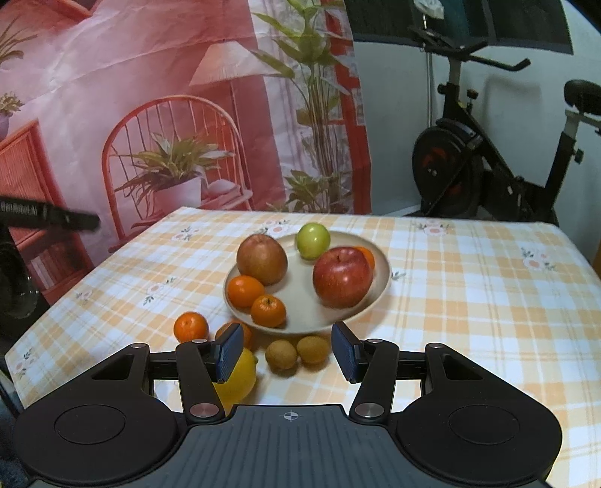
1. Of the tablecloth at 488,300 and the point at 148,189, which is a longer way from the camera? Answer in JSON.
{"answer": "point at 148,189"}
2. How far off is the printed pink backdrop at 150,113 from whoever took this picture in inches? Answer in JSON.
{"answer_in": 23.5}
3. For this image, is the loose mandarin at 191,328 less than 20 inches away from the camera? Answer in JSON.
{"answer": true}
4. Is the green apple at 314,240 less than 35 inches from the camera? Answer in JSON.
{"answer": true}
5. I'd like the distance from the camera to the cream plate at 302,300. In inches, please. Answer in JSON.
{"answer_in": 12.4}
6. Camera-wise, the lemon at 240,380 or the point at 190,148, which is closer? Answer in JSON.
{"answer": "lemon at 240,380"}
